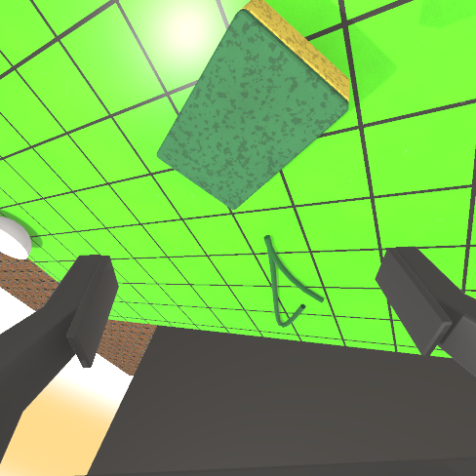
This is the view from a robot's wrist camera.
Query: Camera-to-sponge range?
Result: Depth: 15.8 centimeters.
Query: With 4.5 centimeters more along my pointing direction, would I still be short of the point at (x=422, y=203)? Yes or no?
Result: Yes
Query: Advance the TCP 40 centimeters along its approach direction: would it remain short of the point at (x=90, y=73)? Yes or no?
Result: No
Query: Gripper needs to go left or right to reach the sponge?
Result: The sponge? right.
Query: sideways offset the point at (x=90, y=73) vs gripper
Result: Roughly 9.9 centimeters to the left.
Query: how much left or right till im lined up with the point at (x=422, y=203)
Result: Roughly 13.6 centimeters to the right.
